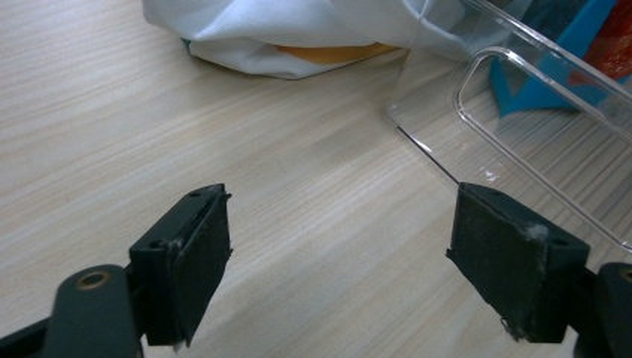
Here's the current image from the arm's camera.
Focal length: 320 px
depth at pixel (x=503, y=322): 12.9 centimeters.
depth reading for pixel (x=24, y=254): 12.4 centimeters.
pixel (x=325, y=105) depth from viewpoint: 18.8 centimeters.
